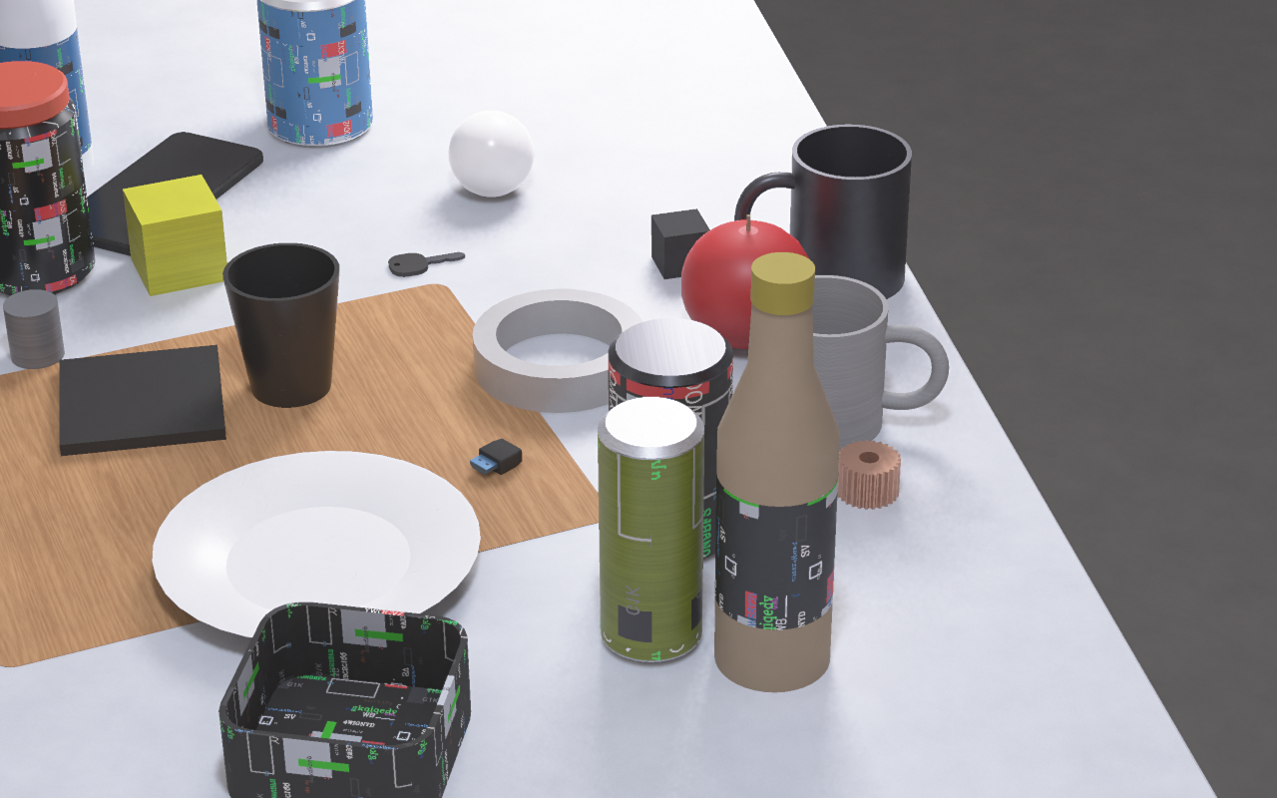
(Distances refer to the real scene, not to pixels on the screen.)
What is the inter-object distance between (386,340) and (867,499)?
1.103 ft

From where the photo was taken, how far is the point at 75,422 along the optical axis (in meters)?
1.566

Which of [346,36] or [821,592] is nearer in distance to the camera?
[821,592]

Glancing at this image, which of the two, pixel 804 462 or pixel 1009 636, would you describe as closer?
pixel 804 462

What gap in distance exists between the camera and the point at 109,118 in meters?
1.915

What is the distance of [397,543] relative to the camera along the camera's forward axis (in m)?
1.470

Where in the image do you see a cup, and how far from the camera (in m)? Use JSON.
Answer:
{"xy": [285, 320], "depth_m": 1.551}

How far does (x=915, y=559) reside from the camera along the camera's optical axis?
1.463 metres

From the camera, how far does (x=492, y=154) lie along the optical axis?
177.5 cm

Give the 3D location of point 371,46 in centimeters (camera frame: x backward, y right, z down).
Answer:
(-201.3, -19.9, -26.3)

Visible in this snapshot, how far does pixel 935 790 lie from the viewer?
4.276ft

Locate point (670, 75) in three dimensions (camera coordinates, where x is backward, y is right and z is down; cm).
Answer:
(-196.9, 2.4, -23.7)

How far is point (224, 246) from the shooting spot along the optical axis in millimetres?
1706

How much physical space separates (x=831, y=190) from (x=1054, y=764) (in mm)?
458

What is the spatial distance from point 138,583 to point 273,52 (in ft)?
1.698

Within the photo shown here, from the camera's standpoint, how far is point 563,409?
158.6 cm

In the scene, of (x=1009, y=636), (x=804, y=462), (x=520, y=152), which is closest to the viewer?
(x=804, y=462)

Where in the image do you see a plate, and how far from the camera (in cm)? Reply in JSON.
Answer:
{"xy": [315, 539], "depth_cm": 147.4}

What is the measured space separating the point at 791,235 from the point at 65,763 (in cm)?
56.0
